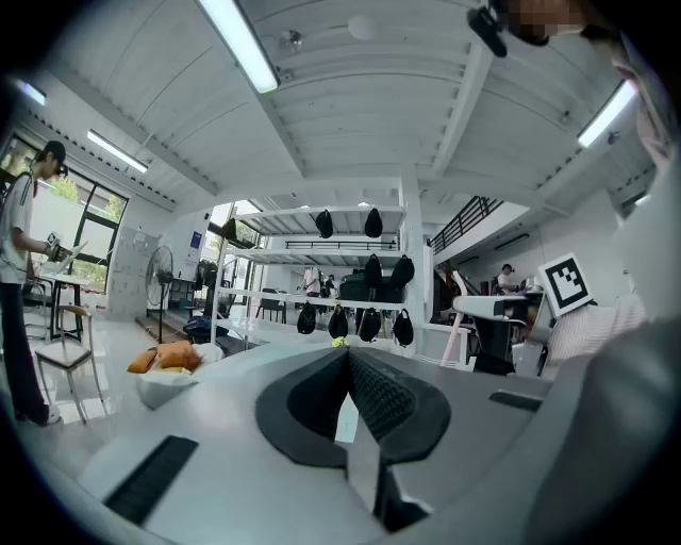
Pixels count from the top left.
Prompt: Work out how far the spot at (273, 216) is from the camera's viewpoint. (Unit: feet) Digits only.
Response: 5.3

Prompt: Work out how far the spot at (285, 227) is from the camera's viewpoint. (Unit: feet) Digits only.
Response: 6.4

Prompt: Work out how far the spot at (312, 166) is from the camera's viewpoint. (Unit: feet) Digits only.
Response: 7.0

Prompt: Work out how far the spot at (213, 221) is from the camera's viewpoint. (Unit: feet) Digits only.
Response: 14.2

